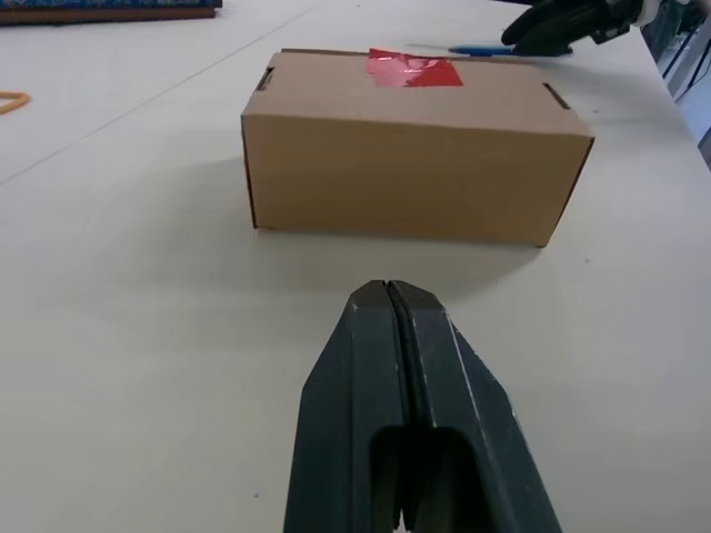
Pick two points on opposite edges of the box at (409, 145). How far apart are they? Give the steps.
Real span ~ 15.1 cm
Edges: (243, 135), (586, 157)
Span in pixels = sqrt((586 - 243)**2 + (157 - 135)**2) = 344 px
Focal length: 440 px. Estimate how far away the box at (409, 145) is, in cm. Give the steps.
Depth = focal length * real span / span in pixels = 440 * 15.1 / 344 = 19.3 cm
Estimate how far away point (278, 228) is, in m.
0.221
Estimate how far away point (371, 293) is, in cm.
8.3
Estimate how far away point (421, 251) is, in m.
0.216
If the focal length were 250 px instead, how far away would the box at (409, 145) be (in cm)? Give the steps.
Depth = focal length * real span / span in pixels = 250 * 15.1 / 344 = 11.0 cm
